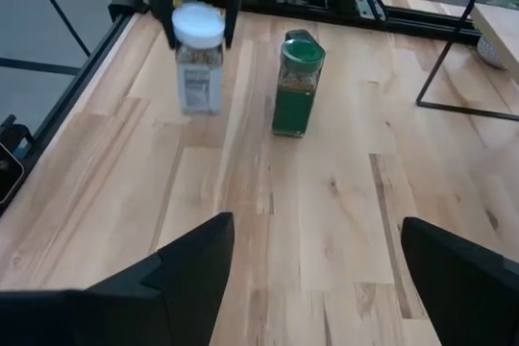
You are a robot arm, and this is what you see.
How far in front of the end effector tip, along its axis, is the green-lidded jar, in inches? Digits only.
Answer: 9.6
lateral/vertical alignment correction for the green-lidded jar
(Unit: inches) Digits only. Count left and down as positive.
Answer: (0.1, -1.2)
